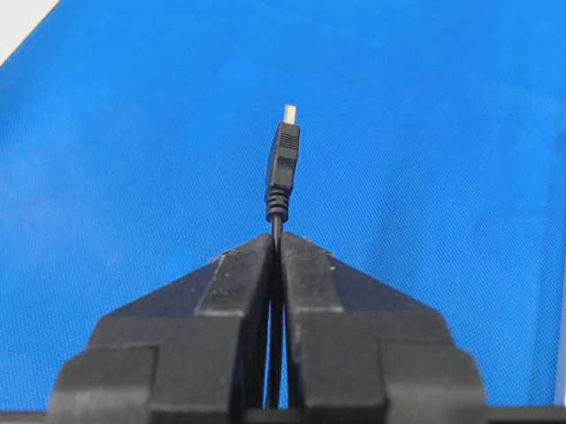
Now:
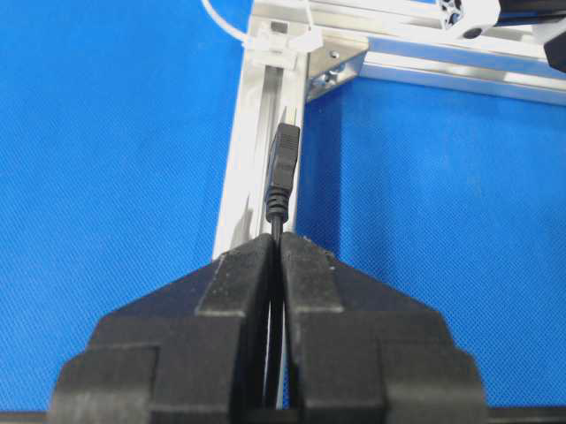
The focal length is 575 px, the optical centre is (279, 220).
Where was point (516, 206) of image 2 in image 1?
out of view
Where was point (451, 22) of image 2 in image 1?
out of view
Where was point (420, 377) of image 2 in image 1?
on the gripper
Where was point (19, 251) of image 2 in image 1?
hidden
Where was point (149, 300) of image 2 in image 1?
on the gripper
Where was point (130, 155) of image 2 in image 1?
[472, 225]
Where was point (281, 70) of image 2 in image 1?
out of view
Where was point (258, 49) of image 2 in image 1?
out of view
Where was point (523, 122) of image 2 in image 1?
out of view
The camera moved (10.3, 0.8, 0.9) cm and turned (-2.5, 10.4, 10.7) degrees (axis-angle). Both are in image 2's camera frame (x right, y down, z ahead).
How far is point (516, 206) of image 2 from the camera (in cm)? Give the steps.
Match in image 1: out of view, so can't triangulate
Estimated depth ≈ 26.4 cm
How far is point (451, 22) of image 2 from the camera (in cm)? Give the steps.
Match in image 1: out of view, so can't triangulate
Estimated depth ≈ 16.6 cm
